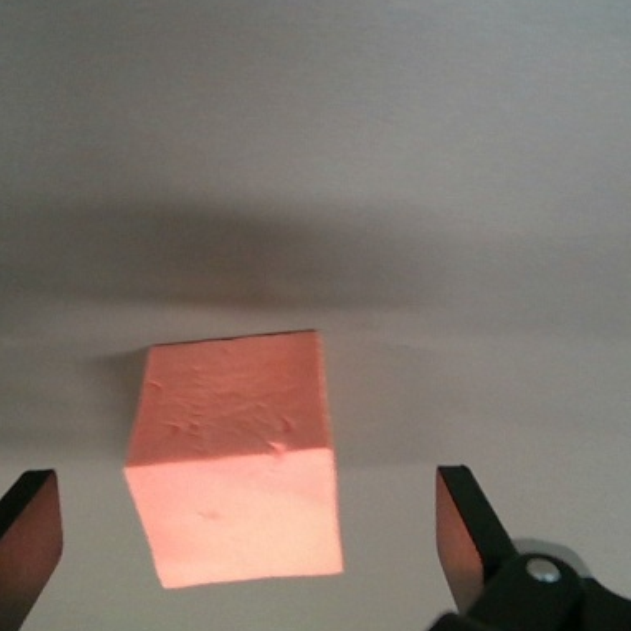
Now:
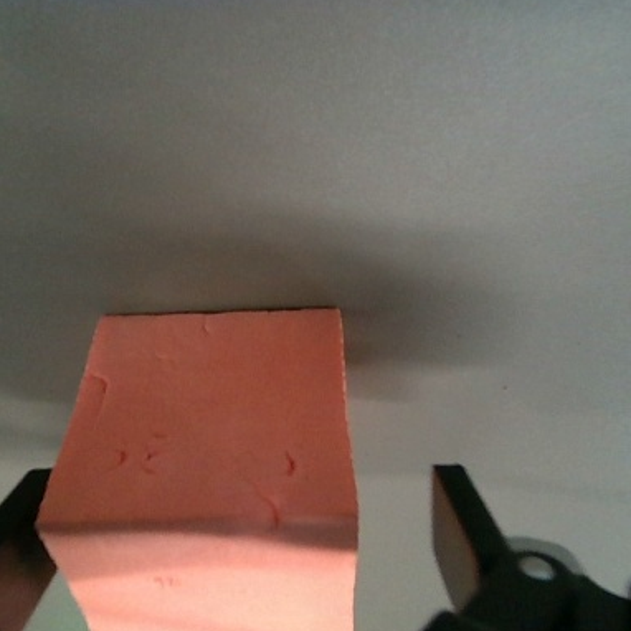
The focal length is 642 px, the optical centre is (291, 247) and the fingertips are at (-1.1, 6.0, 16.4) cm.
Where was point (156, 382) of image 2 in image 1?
[194, 384]
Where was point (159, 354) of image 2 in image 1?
[194, 367]
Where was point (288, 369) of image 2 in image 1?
[282, 368]
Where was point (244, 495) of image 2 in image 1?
[256, 445]
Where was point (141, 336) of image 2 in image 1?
[181, 356]
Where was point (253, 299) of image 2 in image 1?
[254, 324]
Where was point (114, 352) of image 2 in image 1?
[163, 368]
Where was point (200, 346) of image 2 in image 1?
[223, 360]
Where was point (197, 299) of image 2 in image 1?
[212, 327]
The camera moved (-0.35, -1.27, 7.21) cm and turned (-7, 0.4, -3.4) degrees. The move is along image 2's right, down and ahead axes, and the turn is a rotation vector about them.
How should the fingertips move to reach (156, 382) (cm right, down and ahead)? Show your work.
Same point in image 1: (194, 384)
Lens distortion: small
Corrected for the turn = (194, 384) rotated by (7, -0.4, 3.4) degrees = (186, 298)
Shift in y = 298 − 382 = -84 px
Pixels from centre = 298 − 247 = 51 px
Depth = (focal length × move down − pixels from centre × move ahead) / shift = (642 × (-1.27) − 51 × 7.21) / (-84) = (-815.34 − 367.71) / (-84) = -1183.05 / (-84) = 14.1 cm
Right of the camera = (x − centre x) × depth / focal length = (156 − 291) × 14.1 / 642 = -3.0 cm
Down from the camera = (y − centre y) × depth / focal length = (382 − 247) × 14.1 / 642 = 3.0 cm
From the fingertips = (right, down, depth) − fingertips = (-3.0, 3.0, 14.1) − (-1.1, 6.0, 16.4) = (-1.9, -3.0, -2.3) cm
Would the fingertips close on that exact spot? no
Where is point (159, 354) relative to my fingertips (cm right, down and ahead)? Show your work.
Same point in image 1: (194, 367)
Lens distortion: small
Corrected for the turn = (194, 367) rotated by (7, -0.4, 3.4) degrees = (186, 281)
Shift in y = 281 − 354 = -73 px
Pixels from centre = 281 − 247 = 34 px
Depth = (focal length × move down − pixels from centre × move ahead) / shift = (642 × (-1.27) − 34 × 7.21) / (-73) = (-815.34 − 245.14) / (-73) = -1060.48 / (-73) = 14.5 cm
Right of the camera = (x − centre x) × depth / focal length = (159 − 291) × 14.5 / 642 = -3.0 cm
Down from the camera = (y − centre y) × depth / focal length = (354 − 247) × 14.5 / 642 = 2.4 cm
From the fingertips = (right, down, depth) − fingertips = (-3.0, 2.4, 14.5) − (-1.1, 6.0, 16.4) = (-1.9, -3.6, -1.9) cm
Would the fingertips close on that exact spot? no
